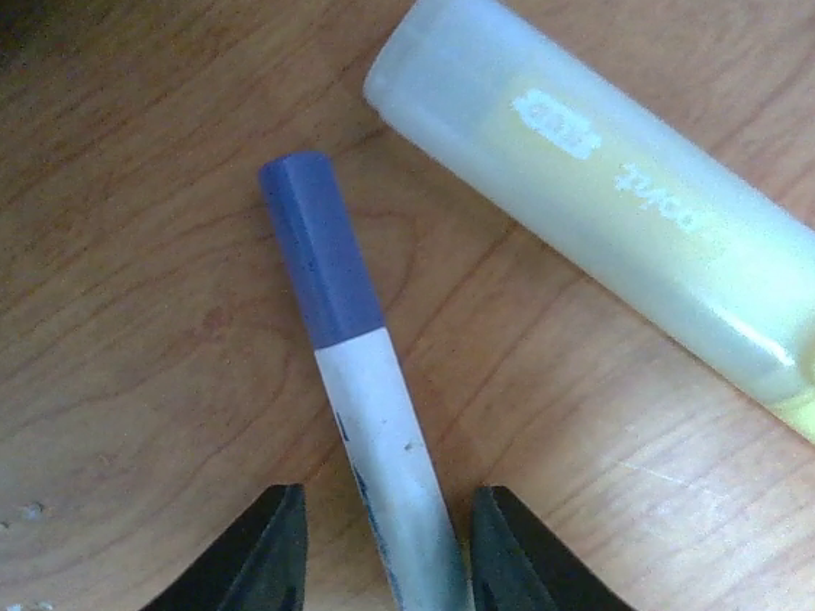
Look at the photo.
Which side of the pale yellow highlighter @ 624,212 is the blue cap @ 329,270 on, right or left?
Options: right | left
left
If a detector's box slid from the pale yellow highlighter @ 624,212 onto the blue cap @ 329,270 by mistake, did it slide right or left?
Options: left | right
left
